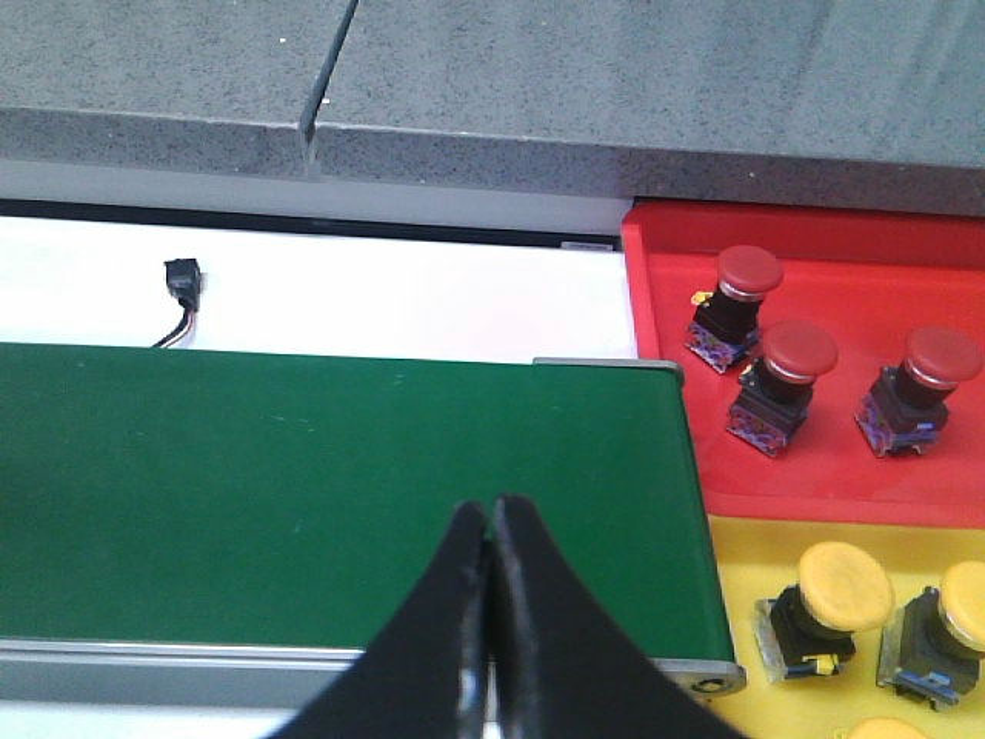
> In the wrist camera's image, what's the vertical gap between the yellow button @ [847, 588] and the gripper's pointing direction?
down by 4.9 in
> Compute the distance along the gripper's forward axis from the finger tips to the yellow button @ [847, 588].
6.1 in
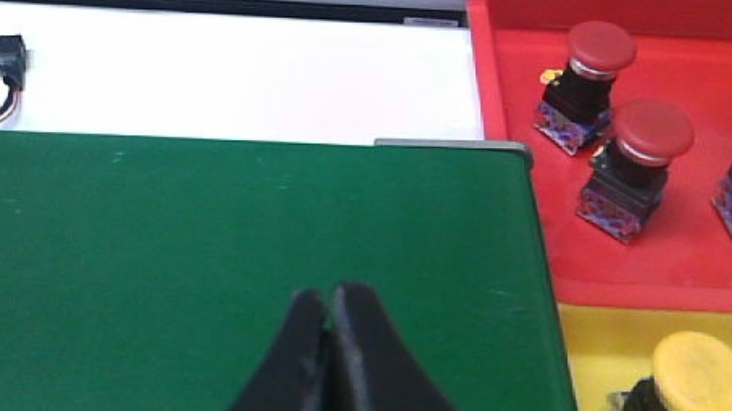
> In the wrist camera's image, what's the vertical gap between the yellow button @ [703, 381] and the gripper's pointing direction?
down by 4.9 in
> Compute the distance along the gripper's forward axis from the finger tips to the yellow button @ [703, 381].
6.1 in
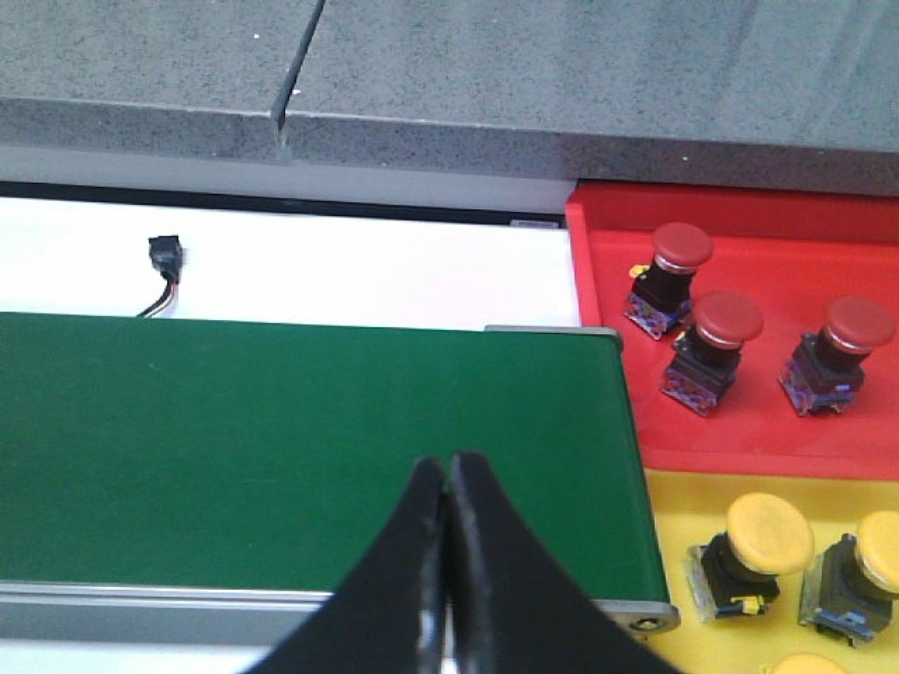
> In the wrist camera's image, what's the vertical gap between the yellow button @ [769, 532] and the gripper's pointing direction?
down by 4.9 in
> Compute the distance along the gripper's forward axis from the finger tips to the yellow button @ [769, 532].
6.2 in
